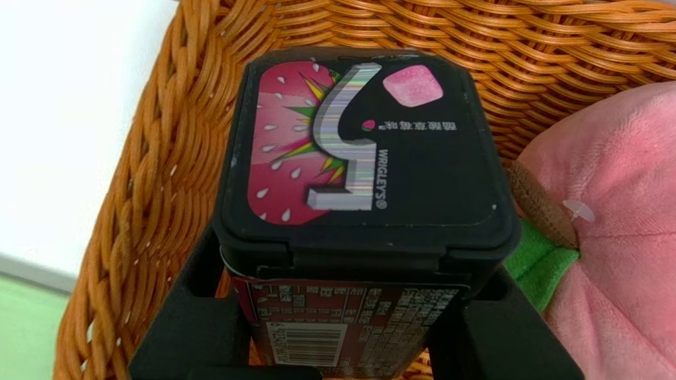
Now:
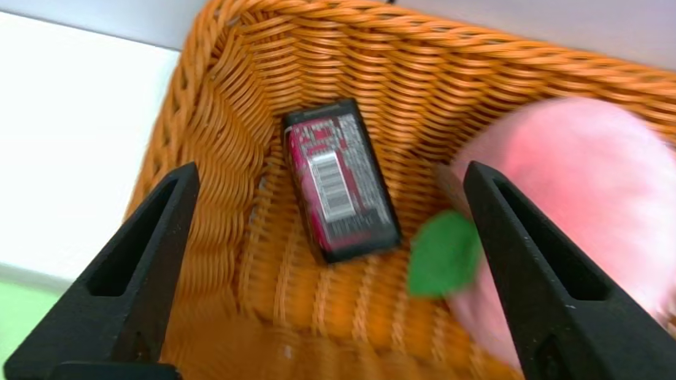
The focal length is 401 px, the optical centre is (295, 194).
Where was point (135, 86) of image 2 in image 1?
[128, 43]
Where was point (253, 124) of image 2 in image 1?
hidden
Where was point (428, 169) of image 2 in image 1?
hidden
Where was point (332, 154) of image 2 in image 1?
hidden
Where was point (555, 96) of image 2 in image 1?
[666, 79]
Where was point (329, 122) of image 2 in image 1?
hidden
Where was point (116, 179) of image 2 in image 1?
[103, 155]
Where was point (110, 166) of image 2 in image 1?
[96, 139]
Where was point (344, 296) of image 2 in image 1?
hidden
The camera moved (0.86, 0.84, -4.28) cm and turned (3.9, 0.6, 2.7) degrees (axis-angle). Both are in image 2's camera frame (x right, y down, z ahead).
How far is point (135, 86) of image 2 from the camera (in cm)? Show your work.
Same point in image 1: (128, 43)
Lens distortion: small
Without the rotation = (128, 43) rotated by (-3.9, -0.6, -2.7) degrees = (121, 81)
Shift in x = 121 - 135 = -14 px
Pixels from centre = 121 - 295 = -174 px
Depth = (focal length · move right - pixels from centre · move ahead) / shift = (401 · 0.86 - (-174) · (-4.28)) / (-14) = (344.86 - 744.72) / (-14) = -399.86 / (-14) = 28.6 cm
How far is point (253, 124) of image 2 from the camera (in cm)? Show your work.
Same point in image 1: hidden, so can't triangulate
Estimated depth ≈ 23.4 cm
